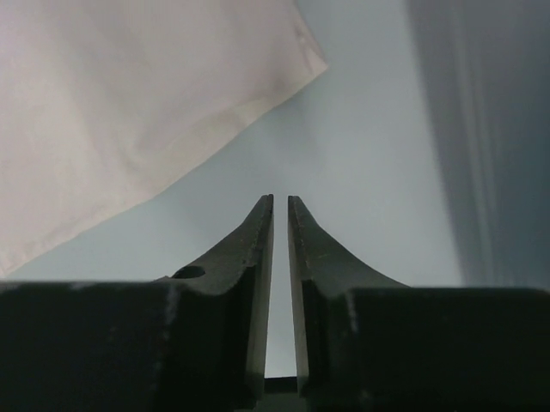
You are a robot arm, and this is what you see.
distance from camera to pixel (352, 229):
0.212m
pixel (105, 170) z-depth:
0.212m
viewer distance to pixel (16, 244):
0.256m
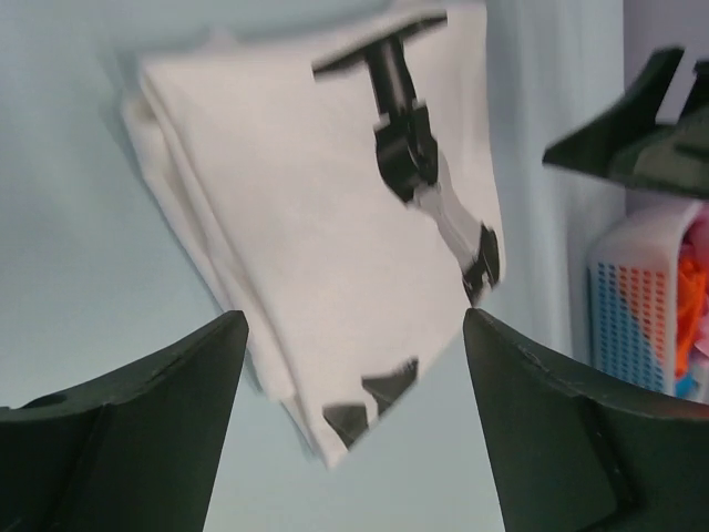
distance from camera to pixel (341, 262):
0.249m
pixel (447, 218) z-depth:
0.313m
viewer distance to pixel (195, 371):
0.104m
